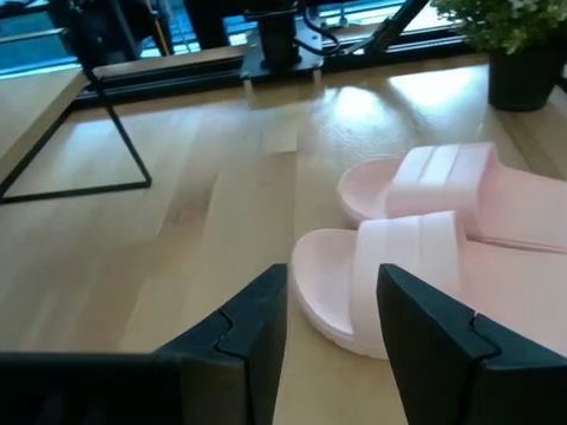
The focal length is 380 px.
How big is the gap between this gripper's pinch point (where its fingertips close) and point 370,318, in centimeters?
15.4

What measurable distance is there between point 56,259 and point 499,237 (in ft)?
1.401

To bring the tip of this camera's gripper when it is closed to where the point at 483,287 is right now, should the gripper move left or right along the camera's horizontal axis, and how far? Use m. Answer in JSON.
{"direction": "right", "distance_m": 0.129}

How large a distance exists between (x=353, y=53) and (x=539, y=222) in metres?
0.413

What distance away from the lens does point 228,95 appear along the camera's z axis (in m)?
0.625

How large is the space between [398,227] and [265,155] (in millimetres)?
247

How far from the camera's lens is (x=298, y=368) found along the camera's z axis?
0.276 m

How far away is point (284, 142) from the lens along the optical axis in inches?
19.56

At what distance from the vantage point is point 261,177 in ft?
1.478

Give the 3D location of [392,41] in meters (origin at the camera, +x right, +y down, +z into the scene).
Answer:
(0.168, -0.262, 0.581)

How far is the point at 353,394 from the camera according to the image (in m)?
0.255

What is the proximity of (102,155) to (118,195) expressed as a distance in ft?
0.379

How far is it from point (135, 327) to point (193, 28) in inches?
33.13

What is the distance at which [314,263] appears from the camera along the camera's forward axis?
1.013 ft

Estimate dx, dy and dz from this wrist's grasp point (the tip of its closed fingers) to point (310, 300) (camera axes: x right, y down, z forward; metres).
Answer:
(0.006, 0.045, 0.176)

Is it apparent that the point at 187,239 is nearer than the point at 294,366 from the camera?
No

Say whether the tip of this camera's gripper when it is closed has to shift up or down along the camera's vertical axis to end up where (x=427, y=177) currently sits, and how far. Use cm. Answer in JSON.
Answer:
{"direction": "up", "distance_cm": 4.9}

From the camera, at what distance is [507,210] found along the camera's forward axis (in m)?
0.300

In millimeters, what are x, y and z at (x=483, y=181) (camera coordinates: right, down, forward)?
(160, -25, 298)

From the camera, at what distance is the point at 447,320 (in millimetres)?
70

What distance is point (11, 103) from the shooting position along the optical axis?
330mm

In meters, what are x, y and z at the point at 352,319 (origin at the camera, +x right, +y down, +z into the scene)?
(0.047, 0.072, 0.256)

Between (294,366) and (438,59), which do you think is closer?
(294,366)

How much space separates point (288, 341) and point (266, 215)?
0.148 meters

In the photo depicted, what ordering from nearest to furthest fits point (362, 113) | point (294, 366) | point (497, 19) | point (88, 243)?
point (294, 366) → point (497, 19) → point (88, 243) → point (362, 113)

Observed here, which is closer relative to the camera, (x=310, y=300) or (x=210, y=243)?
(x=310, y=300)

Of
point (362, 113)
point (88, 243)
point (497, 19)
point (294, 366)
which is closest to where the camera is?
point (294, 366)
